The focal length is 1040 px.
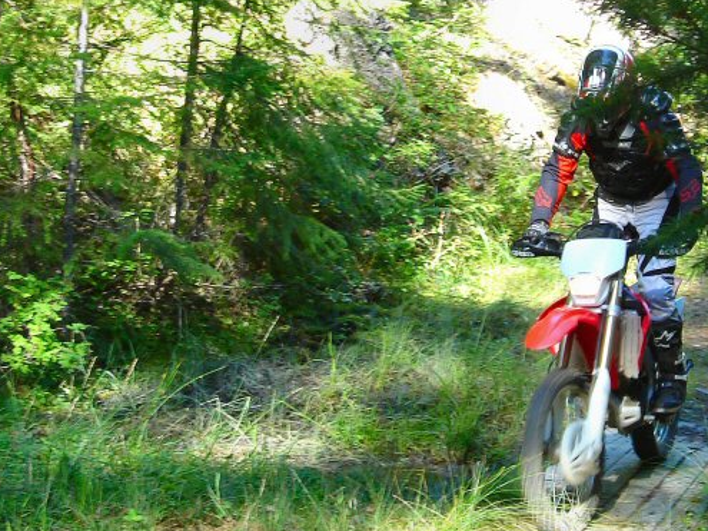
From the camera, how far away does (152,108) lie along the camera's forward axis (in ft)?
24.3

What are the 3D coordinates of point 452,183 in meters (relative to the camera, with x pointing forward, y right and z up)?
(10.80, 1.03, 0.85)

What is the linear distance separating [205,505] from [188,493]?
0.41ft

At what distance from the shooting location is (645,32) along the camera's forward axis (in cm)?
321

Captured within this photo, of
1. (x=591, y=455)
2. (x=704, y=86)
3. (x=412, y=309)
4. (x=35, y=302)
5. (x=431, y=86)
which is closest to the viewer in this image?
(x=704, y=86)

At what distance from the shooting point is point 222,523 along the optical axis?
16.3 feet

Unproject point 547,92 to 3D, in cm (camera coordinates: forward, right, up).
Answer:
(1359, 258, 230)

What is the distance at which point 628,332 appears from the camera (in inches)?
197

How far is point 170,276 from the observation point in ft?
24.8

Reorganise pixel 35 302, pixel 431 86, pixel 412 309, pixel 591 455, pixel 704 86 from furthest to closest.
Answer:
1. pixel 431 86
2. pixel 412 309
3. pixel 35 302
4. pixel 591 455
5. pixel 704 86

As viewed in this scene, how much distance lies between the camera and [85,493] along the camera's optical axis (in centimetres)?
501

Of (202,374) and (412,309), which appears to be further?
(412,309)

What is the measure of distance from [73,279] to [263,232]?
1.37 metres

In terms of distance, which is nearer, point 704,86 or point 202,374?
point 704,86

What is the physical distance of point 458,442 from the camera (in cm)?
599

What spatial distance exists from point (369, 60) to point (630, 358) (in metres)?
6.57

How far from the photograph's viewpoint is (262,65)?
7.02m

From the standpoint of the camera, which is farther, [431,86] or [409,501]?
[431,86]

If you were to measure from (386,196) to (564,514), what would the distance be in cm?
415

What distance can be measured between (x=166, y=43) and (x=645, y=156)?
4157 millimetres

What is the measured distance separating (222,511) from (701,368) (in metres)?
4.56

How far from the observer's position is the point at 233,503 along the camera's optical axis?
5.14 m

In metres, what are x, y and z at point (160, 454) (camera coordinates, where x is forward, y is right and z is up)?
(5.56, -0.98, -0.95)
